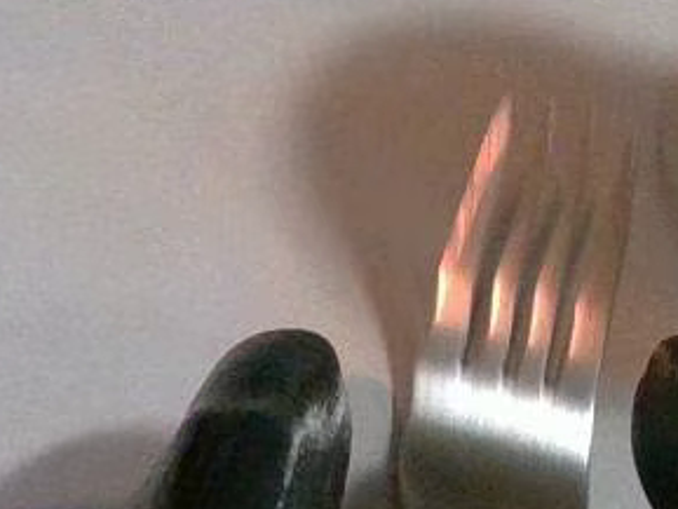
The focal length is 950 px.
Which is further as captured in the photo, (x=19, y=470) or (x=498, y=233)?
(x=498, y=233)

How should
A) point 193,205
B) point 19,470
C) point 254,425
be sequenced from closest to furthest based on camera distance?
1. point 254,425
2. point 19,470
3. point 193,205

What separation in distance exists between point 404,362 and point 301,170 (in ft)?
0.13

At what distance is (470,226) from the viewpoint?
0.15m

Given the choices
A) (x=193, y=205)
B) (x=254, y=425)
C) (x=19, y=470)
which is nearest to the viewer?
(x=254, y=425)

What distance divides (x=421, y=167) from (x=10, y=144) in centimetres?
6.5

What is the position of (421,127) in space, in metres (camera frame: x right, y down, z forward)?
(0.015, -0.022, 0.168)

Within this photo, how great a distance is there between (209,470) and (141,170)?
0.09 m

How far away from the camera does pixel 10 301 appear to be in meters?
0.13

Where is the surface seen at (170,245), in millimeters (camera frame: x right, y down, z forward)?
(-25, -1, 143)

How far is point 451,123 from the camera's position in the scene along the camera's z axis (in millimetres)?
170

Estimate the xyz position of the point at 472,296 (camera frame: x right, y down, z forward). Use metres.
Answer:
(0.020, 0.006, 0.139)

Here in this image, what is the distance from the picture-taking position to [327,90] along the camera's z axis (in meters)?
0.17

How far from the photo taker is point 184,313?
135 mm

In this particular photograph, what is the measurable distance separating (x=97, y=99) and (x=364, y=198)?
0.154ft

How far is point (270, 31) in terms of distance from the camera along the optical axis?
0.18m

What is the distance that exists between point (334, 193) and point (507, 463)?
0.05 meters

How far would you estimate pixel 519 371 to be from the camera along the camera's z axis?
0.428ft

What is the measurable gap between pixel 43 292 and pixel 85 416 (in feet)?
0.07

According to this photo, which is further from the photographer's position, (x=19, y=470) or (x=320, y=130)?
(x=320, y=130)

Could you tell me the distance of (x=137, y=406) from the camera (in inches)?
4.91

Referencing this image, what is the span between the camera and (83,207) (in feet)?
0.47
